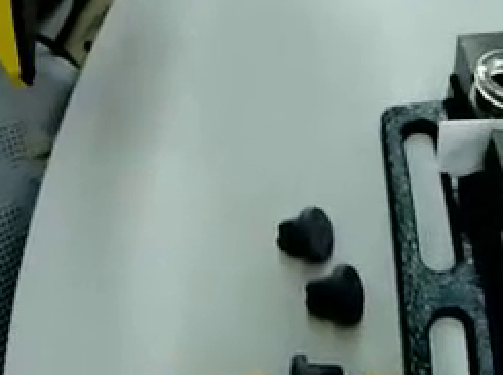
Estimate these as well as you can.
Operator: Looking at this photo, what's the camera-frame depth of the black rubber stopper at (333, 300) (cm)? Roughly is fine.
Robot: 13 cm
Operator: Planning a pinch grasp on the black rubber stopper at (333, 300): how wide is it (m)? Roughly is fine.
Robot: 0.02 m
